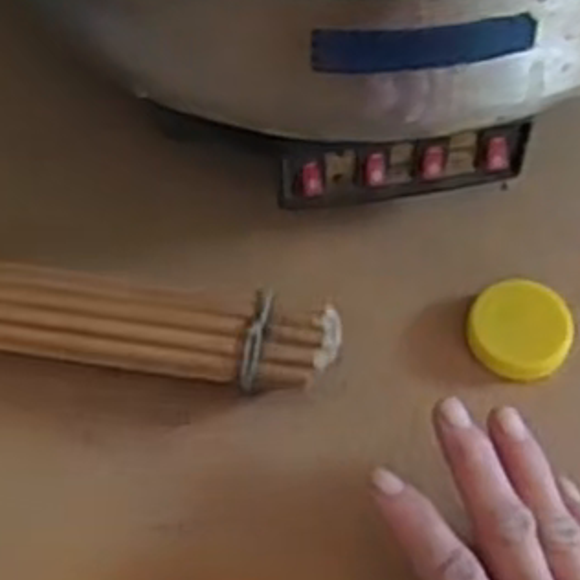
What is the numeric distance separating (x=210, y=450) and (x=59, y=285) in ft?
0.290

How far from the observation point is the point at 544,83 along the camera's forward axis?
0.391 metres

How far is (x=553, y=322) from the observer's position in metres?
0.484

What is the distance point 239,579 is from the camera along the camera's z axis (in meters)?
0.441

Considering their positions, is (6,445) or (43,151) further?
(43,151)

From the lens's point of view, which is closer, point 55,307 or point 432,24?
point 432,24

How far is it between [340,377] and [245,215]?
0.088 metres

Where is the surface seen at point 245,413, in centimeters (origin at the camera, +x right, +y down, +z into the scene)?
(-1.8, 4.8, 47.3)

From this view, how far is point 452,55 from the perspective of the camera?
36.7 cm

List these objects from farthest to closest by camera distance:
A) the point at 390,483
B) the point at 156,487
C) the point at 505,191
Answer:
1. the point at 505,191
2. the point at 156,487
3. the point at 390,483

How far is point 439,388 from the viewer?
1.582ft

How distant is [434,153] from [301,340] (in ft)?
0.319

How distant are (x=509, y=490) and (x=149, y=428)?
141 mm

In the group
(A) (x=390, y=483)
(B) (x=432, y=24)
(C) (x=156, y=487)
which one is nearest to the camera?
(B) (x=432, y=24)

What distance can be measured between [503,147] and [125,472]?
200 mm

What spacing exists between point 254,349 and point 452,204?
124mm

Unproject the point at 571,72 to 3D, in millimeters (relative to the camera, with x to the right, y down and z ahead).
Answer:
(93, -72, 390)

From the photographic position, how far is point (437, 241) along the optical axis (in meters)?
0.514

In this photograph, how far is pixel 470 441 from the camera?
0.427 meters

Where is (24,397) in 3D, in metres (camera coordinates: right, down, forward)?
(-0.108, 0.043, 0.484)

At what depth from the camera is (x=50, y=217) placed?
53.5 cm

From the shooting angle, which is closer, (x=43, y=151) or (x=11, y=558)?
(x=11, y=558)

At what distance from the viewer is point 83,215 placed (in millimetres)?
534
